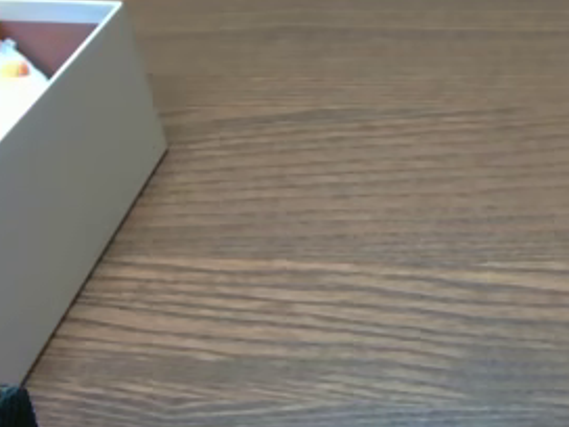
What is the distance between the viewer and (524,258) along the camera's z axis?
0.999 feet

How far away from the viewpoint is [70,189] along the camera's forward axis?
30.6 cm

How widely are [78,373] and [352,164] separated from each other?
0.558ft

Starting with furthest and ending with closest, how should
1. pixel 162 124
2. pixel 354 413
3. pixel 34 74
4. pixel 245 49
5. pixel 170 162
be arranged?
pixel 245 49 → pixel 162 124 → pixel 170 162 → pixel 34 74 → pixel 354 413

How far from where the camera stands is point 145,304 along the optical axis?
0.32 meters

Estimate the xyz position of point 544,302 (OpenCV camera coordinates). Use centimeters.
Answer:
(11.3, 3.8, 28.6)

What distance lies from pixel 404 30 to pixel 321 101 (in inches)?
3.93

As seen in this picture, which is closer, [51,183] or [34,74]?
[51,183]

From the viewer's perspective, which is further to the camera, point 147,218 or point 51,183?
point 147,218

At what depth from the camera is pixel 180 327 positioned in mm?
303

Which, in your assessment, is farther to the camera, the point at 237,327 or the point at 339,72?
the point at 339,72

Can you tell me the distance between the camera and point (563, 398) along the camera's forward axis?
254mm

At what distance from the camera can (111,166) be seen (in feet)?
1.10

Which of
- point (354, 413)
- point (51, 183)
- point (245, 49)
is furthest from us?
point (245, 49)

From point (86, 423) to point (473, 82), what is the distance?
285 millimetres

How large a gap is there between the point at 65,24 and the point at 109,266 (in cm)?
12.5

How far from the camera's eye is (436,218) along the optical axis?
1.080ft

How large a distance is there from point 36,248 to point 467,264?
18.6 cm

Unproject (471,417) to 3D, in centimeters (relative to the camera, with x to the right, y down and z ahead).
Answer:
(7.1, 7.7, 25.4)

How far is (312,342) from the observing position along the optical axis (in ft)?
0.94

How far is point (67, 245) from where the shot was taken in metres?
0.31

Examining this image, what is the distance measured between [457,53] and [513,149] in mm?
103

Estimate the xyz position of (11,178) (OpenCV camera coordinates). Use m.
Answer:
(-0.103, -0.014, 0.268)
